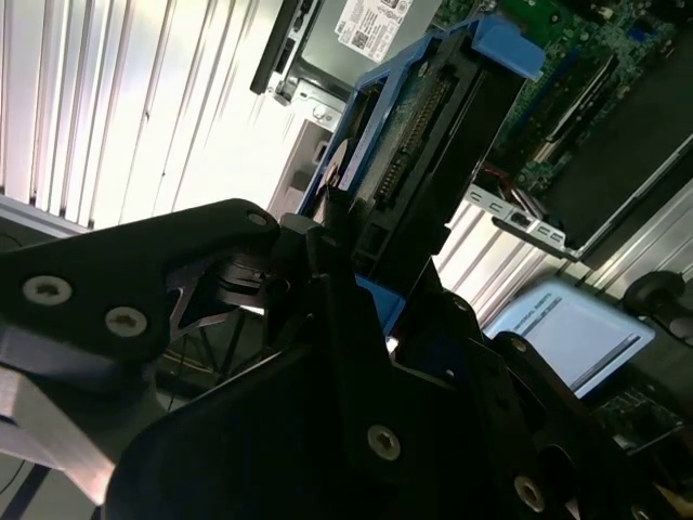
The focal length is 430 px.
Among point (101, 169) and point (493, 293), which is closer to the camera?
point (101, 169)

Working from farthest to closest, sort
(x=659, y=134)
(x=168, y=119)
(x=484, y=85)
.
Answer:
(x=168, y=119) → (x=659, y=134) → (x=484, y=85)

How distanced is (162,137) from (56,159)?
0.153 metres

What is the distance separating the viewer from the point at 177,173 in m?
0.562

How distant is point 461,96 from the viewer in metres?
0.114

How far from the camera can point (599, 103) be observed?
472 millimetres

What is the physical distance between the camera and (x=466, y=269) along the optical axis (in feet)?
2.061

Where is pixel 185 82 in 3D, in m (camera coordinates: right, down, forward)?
(-0.185, -0.205, 0.499)

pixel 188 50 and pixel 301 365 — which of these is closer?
pixel 301 365

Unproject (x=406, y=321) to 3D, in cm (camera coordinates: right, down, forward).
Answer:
(1.9, 1.9, 12.9)

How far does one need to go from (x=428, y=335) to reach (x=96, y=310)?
80mm

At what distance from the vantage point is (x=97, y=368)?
6.2 centimetres

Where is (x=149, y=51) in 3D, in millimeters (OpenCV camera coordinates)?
(-220, -234, 482)

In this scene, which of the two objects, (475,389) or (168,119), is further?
(168,119)

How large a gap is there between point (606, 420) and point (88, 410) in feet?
7.616

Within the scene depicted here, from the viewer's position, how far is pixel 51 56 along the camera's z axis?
488 millimetres

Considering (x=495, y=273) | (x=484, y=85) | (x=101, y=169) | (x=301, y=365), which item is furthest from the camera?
(x=495, y=273)

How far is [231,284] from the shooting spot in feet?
0.350

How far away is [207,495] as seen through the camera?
55 millimetres

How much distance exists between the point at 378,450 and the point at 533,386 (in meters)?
0.060

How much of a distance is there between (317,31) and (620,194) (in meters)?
0.303

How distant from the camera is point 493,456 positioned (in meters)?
0.072

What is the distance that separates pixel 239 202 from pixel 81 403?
6.0 centimetres
